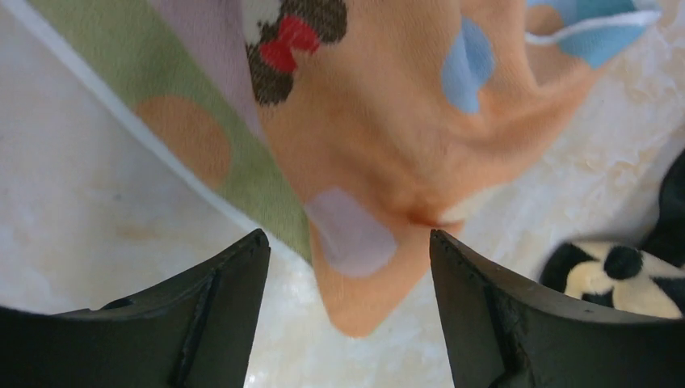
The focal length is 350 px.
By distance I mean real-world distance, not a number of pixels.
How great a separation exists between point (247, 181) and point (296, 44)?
6.5 cm

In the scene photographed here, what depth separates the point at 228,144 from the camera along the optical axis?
0.150 metres

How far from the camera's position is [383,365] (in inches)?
9.16

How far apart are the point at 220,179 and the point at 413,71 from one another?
9.4 cm

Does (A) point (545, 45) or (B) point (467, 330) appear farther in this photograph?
(A) point (545, 45)

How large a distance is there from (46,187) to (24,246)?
0.090 feet

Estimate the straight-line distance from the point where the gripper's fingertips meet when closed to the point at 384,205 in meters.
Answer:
0.022

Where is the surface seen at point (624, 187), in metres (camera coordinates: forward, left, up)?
(0.251, -0.201, 0.004)

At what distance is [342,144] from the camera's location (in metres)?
0.146

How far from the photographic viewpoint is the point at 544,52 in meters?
0.159

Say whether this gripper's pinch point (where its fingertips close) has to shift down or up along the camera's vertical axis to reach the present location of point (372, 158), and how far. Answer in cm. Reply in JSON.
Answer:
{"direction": "up", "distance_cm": 3.5}

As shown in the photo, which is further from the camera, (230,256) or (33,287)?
(33,287)

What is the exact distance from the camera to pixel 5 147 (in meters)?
0.128

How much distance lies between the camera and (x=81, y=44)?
0.124 m

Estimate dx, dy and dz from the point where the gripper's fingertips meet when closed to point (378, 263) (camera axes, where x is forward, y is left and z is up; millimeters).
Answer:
(6, -13, -11)

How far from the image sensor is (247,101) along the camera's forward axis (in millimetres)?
149

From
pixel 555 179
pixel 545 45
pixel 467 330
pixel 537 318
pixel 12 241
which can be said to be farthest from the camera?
pixel 555 179

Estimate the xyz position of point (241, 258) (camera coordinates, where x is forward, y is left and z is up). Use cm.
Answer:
(11.3, 3.4, -2.1)

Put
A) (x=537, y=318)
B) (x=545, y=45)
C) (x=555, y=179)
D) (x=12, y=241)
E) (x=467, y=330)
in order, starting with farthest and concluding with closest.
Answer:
(x=555, y=179) → (x=545, y=45) → (x=12, y=241) → (x=467, y=330) → (x=537, y=318)

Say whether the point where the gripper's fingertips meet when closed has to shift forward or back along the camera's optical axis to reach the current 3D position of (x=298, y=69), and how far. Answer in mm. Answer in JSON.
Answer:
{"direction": "back", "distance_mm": 21}

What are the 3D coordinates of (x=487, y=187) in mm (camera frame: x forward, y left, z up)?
(168, -67, 3)

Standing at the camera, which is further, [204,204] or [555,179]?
[555,179]

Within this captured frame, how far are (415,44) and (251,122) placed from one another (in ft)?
0.245

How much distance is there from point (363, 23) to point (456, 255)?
87 millimetres

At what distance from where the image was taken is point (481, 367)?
0.305ft

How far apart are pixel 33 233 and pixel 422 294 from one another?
19.9cm

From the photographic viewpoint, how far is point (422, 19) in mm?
127
